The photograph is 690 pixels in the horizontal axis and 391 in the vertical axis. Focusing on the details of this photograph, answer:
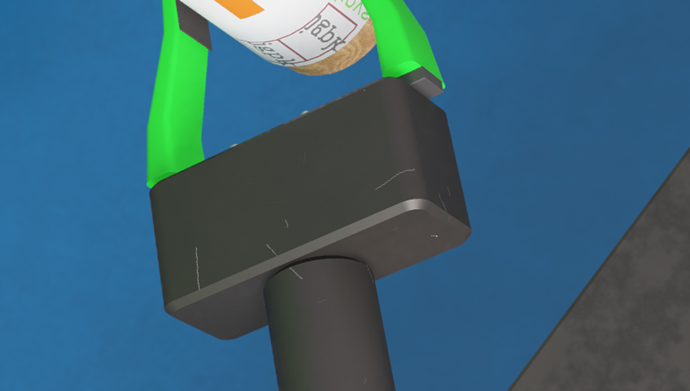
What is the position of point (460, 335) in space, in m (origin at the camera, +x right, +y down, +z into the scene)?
(0.103, 0.125, 1.731)

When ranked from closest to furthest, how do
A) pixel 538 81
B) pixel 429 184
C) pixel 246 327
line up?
1. pixel 429 184
2. pixel 246 327
3. pixel 538 81

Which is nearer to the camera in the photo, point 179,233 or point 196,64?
point 179,233

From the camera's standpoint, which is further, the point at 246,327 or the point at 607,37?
the point at 607,37

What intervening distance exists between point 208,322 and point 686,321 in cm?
38.0

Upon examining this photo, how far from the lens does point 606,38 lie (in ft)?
5.958

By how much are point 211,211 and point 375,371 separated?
0.098m

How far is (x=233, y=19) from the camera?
0.813 m

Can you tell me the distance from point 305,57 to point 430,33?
0.986 meters

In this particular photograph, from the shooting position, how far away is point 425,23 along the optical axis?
5.987ft

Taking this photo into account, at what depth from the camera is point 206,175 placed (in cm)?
77.4

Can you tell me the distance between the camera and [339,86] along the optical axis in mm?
1807

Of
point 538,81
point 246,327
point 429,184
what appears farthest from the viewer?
point 538,81

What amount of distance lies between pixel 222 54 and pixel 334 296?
1.108 metres

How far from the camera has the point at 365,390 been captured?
71.4 centimetres

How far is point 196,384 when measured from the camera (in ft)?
5.653

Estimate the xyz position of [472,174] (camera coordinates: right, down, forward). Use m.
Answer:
(0.117, -0.019, 1.778)

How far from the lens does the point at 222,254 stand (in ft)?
2.482

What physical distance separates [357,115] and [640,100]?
3.566 ft

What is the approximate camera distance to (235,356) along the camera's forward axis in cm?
173.0

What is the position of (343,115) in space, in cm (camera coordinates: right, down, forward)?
(0.0, -3.1, 74.8)

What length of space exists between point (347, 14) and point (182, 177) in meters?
0.110
